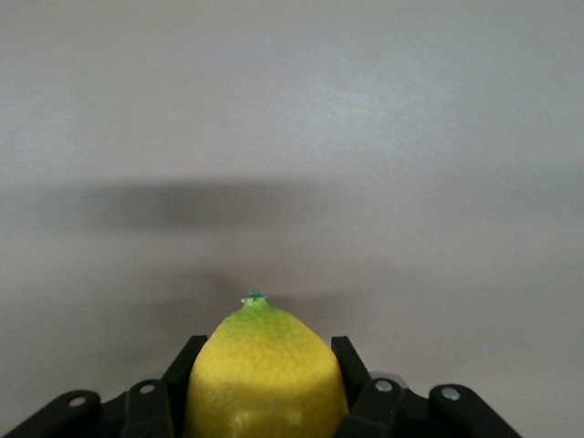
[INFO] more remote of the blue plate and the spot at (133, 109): Not in this picture
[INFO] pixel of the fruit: (265, 374)
